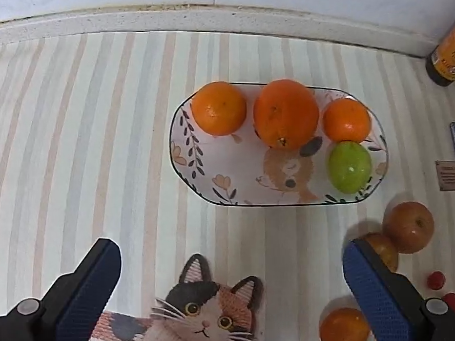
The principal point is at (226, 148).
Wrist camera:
Query: pos of the brown apple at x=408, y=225 relative to cam, x right, y down, z forward, in inches
Result: [8.1, 3.3, 12.5]
